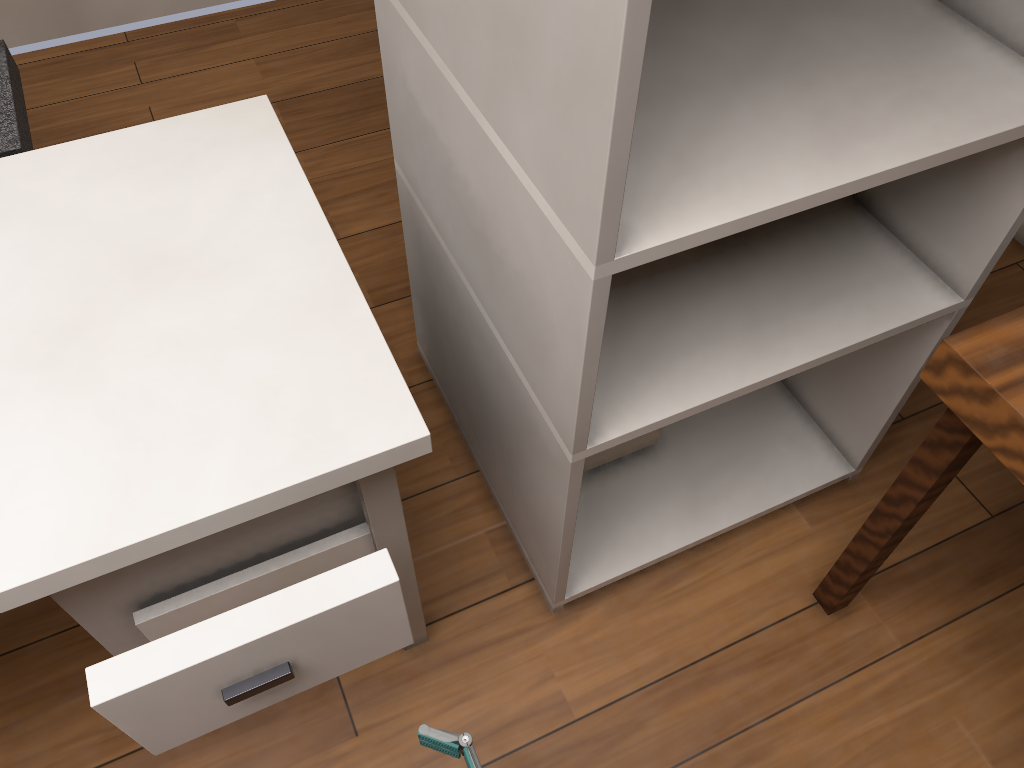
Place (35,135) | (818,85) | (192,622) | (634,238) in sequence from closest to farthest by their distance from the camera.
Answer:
(634,238) < (818,85) < (192,622) < (35,135)

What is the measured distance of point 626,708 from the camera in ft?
4.97

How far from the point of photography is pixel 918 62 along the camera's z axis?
1118 mm

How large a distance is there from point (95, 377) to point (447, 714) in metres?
0.87

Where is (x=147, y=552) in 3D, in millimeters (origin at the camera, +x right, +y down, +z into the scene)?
(-401, 186, 911)

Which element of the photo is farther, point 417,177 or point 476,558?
point 476,558

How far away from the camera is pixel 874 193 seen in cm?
146.2

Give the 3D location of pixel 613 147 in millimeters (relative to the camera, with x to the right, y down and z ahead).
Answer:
(93, -217, 759)

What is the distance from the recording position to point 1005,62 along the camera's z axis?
3.674 feet

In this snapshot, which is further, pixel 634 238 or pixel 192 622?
pixel 192 622

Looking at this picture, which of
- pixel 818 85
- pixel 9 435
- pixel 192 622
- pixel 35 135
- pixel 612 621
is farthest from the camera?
pixel 35 135

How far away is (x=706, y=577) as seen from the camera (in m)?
1.67

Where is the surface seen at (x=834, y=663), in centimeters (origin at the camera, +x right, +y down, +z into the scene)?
(61.2, 53.0, 156.9)

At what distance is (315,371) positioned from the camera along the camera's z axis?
103.3cm

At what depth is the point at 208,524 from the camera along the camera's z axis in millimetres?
921

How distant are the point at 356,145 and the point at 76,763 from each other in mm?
1784

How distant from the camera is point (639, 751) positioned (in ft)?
4.82

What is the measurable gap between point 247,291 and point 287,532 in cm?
34.8

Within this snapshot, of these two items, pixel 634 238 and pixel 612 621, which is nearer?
pixel 634 238

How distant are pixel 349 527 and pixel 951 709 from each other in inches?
45.33

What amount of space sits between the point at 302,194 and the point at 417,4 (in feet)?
1.04

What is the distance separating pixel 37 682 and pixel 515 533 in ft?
3.07

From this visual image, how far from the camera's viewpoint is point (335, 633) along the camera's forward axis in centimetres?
97.1
